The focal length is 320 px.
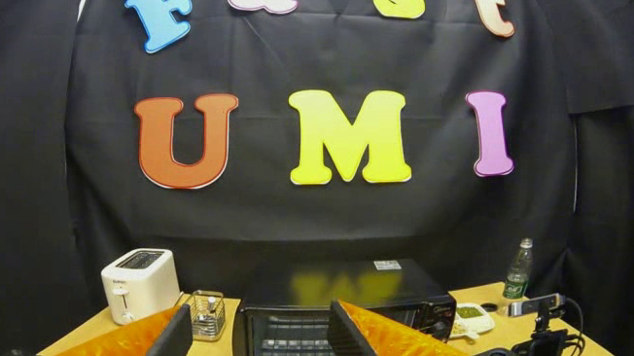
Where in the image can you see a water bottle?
[517,267]

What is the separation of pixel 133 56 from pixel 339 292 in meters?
0.922

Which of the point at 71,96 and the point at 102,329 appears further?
the point at 71,96

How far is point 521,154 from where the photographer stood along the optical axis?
848 millimetres

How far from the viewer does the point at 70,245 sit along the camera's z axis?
67.0 centimetres

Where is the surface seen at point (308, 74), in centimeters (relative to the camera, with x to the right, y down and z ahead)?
(-1.6, -32.8, 82.6)

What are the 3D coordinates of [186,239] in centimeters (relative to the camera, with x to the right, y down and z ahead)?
(-34.1, 19.0, 75.6)

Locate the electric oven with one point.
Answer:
(297, 326)

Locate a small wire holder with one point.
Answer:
(206, 315)

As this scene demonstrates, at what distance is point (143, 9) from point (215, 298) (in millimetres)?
1023

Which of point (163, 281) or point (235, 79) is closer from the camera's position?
point (163, 281)

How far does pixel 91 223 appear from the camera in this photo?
2.420 feet

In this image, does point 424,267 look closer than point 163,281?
No

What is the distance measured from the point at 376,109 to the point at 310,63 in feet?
0.774

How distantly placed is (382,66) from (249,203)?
0.583 meters

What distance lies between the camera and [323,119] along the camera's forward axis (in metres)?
0.806

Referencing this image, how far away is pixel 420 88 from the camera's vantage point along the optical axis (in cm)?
85.0

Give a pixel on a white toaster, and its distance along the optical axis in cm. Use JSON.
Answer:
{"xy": [140, 285], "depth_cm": 49.6}

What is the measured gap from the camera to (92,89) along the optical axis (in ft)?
2.307

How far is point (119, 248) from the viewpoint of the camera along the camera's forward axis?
75.4 centimetres

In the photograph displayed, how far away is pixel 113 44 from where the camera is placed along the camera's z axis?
2.411 feet
